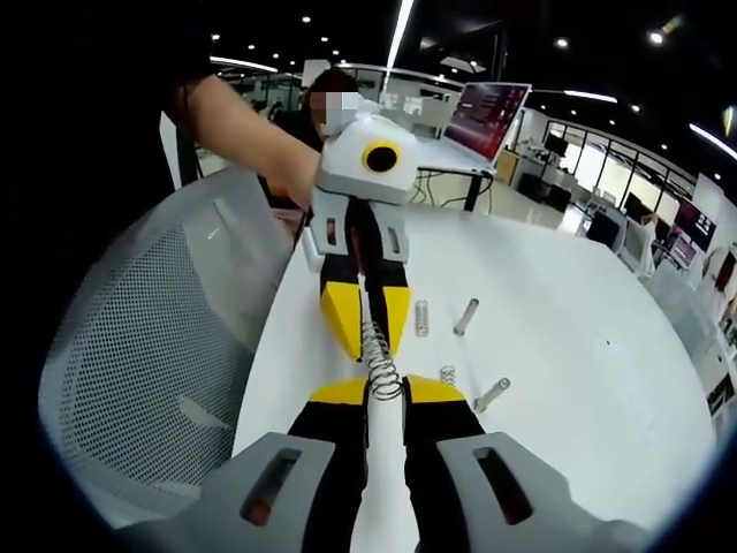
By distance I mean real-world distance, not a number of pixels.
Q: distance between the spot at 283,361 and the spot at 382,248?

Straight line: 16.5 cm.

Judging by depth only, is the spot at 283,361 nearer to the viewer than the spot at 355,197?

no

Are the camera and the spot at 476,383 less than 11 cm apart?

no

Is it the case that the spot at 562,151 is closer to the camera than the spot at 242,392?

no

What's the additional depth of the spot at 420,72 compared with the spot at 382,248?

By about 388.0 cm.

